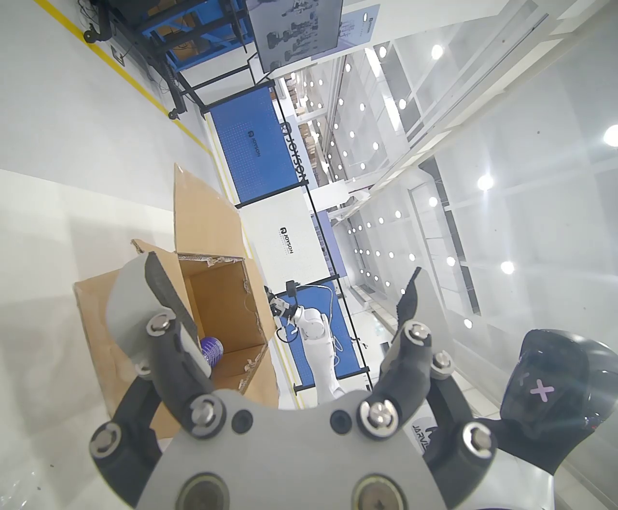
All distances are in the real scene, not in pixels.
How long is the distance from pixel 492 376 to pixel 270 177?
5.74 m

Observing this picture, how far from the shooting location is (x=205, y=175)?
274.6 centimetres

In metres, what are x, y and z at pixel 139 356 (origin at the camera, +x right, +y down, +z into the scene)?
(-0.058, 0.036, 0.083)

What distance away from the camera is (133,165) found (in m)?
1.46

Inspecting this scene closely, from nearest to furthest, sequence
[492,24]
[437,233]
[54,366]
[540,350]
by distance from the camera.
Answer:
[54,366] → [540,350] → [492,24] → [437,233]

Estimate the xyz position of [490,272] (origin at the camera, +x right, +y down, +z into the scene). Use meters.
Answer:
(3.731, 0.248, 4.274)

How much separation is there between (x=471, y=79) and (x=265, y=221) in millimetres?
3918

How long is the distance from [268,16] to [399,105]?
13.258 ft

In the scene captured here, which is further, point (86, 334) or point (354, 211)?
point (354, 211)

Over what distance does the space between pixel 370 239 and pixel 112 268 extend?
23.356 ft

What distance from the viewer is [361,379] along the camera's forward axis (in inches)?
134.80

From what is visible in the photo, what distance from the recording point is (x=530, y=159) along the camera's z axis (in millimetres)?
3281

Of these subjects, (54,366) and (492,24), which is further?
(492,24)

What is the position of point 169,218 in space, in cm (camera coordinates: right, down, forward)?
(-32.4, -10.6, 58.8)

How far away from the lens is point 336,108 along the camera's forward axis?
6.06 m

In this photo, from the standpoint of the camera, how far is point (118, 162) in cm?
133.3

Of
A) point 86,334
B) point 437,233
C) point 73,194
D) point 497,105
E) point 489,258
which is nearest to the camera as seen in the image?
point 86,334

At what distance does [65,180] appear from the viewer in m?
0.96

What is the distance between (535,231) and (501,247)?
0.61 m

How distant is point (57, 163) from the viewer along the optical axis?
0.94m

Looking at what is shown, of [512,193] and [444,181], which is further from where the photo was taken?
[444,181]

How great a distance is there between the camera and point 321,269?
10.644 ft

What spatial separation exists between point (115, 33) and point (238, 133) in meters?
1.69
